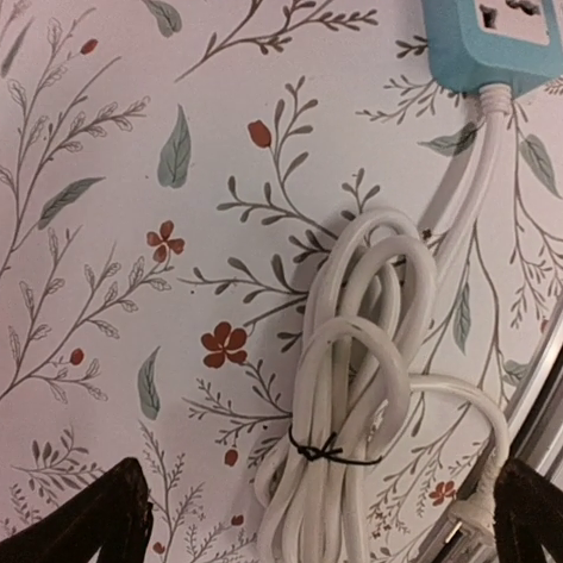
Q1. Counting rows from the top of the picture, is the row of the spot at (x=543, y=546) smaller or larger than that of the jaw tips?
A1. The row number is larger for the spot at (x=543, y=546).

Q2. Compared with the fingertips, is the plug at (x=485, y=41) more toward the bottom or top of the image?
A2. The plug at (x=485, y=41) is nearer the top of the image than the fingertips.

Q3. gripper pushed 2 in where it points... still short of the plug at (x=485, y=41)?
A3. yep

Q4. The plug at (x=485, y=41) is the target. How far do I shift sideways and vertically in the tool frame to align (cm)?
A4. Move 6.0 cm right and 11.4 cm up.

